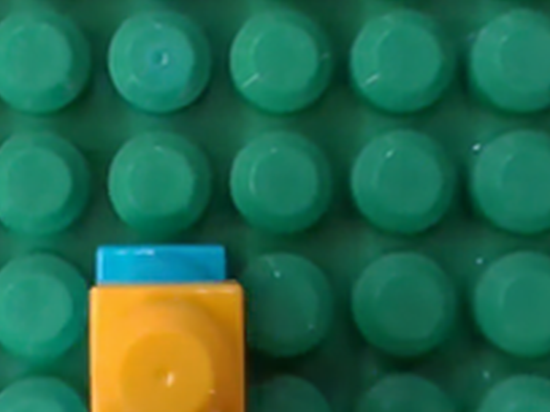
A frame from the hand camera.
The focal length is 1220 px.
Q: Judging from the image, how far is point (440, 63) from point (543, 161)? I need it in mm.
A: 36
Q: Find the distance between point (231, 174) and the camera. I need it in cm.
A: 31.3
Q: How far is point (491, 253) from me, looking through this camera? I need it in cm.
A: 32.3
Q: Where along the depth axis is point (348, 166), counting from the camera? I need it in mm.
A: 320
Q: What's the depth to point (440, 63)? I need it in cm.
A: 31.6
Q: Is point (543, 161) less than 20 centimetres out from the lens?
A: no
